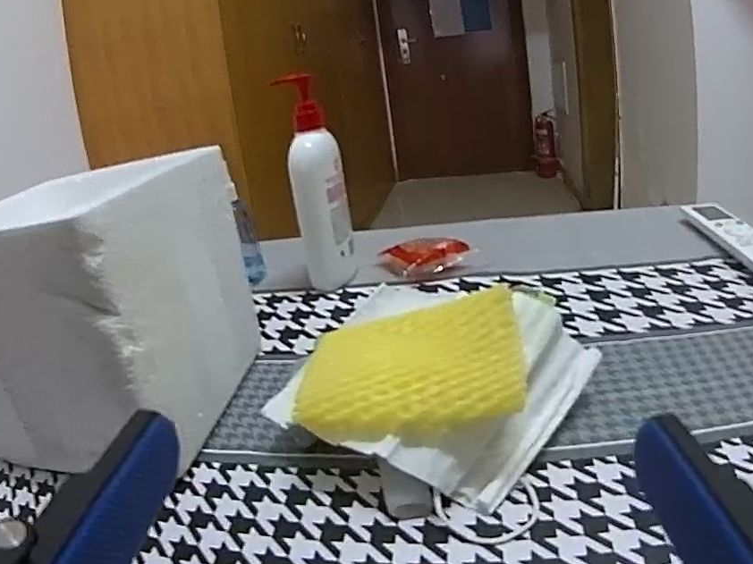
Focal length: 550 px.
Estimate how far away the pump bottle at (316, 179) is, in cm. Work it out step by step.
Real size: about 20.1 cm
Edge pixels: (298, 73), (336, 288)
Apparent size = sqrt((336 - 298)^2 + (288 - 73)^2) = 218 px
Depth = focal length * real size / apparent size = 550 * 20.1 / 218 = 50.7 cm
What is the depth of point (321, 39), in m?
2.384
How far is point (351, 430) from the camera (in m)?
0.250
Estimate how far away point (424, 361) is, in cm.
26.2
